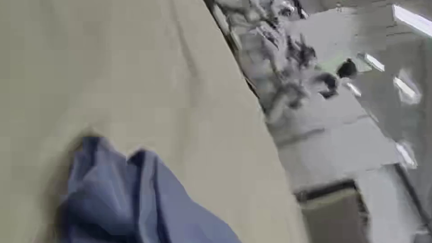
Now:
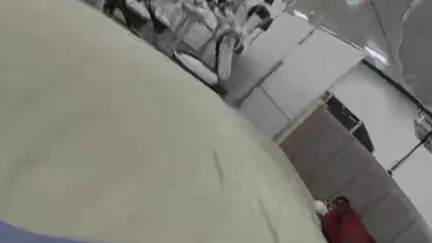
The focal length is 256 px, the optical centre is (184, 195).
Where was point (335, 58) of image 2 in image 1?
[372, 149]
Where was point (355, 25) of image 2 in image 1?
[400, 122]
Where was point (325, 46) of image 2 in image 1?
[367, 133]
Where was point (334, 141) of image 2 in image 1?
[346, 226]
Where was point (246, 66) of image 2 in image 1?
[292, 119]
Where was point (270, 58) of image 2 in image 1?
[315, 122]
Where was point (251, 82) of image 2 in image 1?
[289, 135]
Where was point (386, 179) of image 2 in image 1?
out of view
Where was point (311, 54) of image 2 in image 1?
[353, 135]
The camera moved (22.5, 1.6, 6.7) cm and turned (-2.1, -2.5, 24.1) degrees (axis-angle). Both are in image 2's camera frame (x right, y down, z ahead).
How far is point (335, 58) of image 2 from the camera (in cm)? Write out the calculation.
Same point in image 1: (372, 149)
Lens distortion: too large to triangulate
Depth by eye ≈ 243.0 cm
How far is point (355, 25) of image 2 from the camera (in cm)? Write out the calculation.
Same point in image 1: (400, 122)
Lens distortion: too large to triangulate
Depth by eye ≈ 606.2 cm
